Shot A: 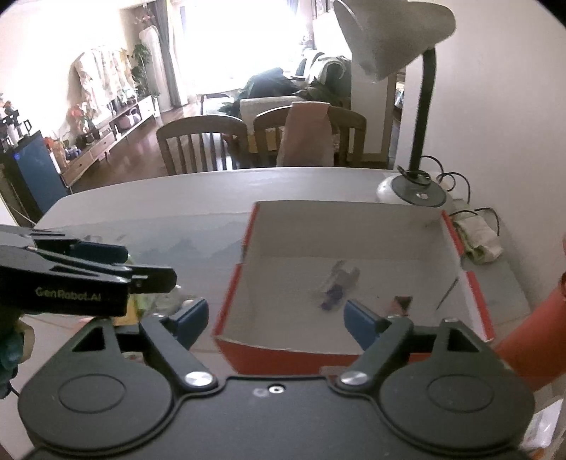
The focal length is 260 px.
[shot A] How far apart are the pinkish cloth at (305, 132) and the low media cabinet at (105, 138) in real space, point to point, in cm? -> 290.6 cm
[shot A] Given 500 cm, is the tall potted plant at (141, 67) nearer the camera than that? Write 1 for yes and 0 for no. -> 1
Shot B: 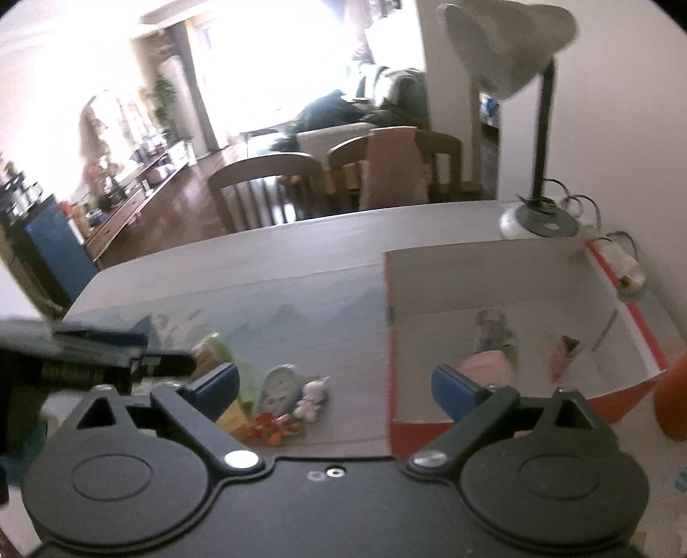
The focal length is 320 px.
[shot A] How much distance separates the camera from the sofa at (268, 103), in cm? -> 165.6 cm
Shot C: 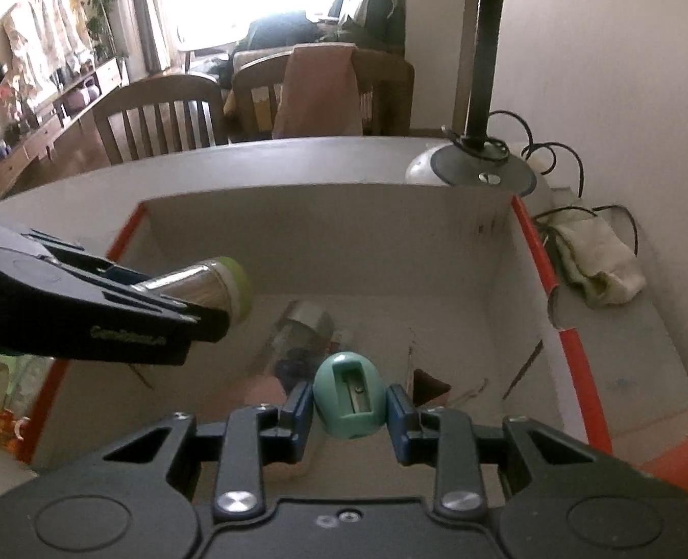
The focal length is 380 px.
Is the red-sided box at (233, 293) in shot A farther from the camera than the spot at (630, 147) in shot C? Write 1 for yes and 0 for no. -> 0
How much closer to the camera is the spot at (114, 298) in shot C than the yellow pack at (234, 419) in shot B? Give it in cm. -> 21.1 cm
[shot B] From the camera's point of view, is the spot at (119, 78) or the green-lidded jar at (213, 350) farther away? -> The spot at (119, 78)
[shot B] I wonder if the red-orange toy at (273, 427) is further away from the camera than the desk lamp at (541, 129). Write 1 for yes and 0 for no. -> 0
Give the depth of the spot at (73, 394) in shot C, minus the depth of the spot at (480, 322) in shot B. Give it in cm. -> -18.0 cm
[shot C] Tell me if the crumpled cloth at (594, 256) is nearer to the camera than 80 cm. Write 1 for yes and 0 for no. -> 1
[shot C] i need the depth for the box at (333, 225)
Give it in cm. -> 26.9 cm
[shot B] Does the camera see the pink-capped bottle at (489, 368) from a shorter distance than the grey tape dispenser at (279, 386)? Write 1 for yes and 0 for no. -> 1
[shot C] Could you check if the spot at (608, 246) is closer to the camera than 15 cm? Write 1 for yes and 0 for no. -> 0
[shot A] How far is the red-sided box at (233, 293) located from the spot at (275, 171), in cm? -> 43.1 cm
